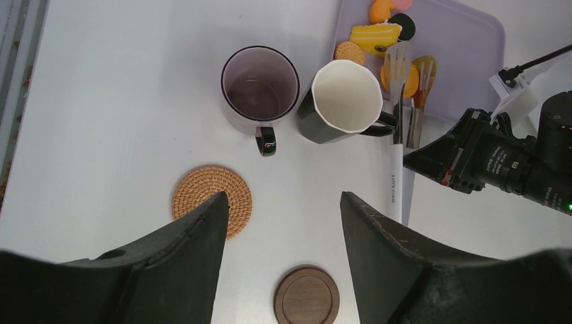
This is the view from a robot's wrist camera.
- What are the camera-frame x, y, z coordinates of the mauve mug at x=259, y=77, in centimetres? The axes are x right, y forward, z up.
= (-3.8, 39.2, 11.5)
